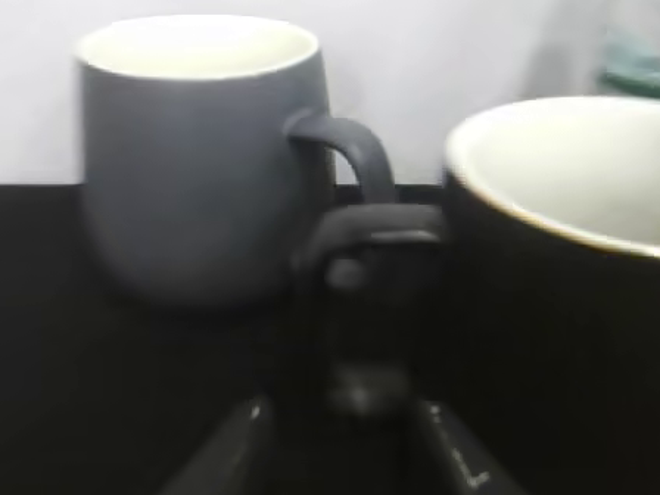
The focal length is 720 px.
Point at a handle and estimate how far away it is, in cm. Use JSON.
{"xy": [345, 136], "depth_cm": 21.2}
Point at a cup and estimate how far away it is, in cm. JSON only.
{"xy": [211, 134], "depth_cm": 21.3}
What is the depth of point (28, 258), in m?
0.285
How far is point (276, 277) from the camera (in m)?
0.253
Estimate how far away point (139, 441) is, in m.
0.203
